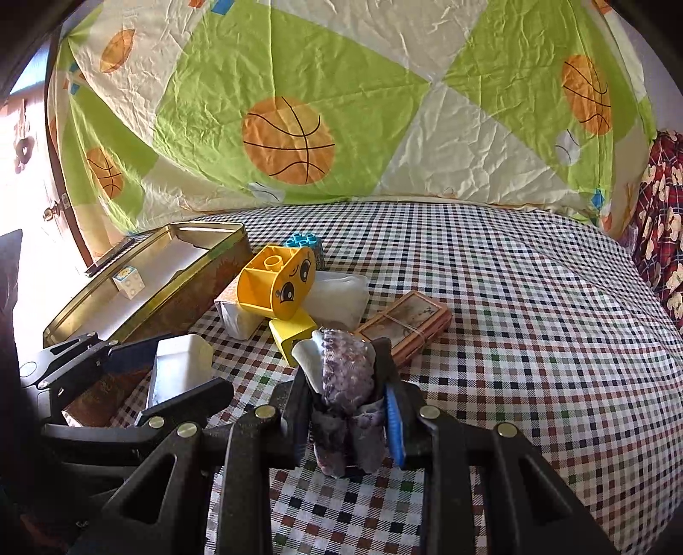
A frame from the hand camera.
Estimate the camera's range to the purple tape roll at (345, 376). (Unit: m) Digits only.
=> 0.091
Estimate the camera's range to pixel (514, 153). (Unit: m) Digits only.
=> 0.310
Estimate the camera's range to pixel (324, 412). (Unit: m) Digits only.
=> 0.090
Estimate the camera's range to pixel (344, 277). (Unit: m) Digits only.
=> 0.223
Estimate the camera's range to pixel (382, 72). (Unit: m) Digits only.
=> 0.275
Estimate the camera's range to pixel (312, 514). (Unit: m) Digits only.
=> 0.099
